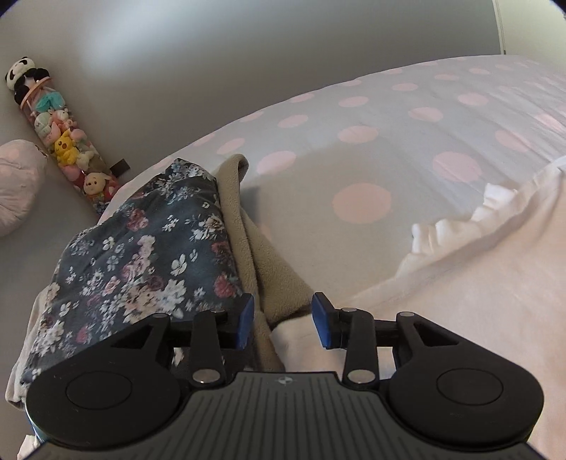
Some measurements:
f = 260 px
For this image, determine the depth of the floral cloth located at (141, 255). Answer: 22.2 centimeters
What depth does the camera see the dotted bedspread located at (353, 141) at? Answer: 40.5 centimeters
Give me the range from the camera to the pale pink garment located at (460, 301). Answer: 18.4 centimeters
What's the camera depth reading for the spot at (428, 356)? Answer: 6.3 centimeters
Find the depth of the spot at (254, 235). Answer: 25.4 centimeters
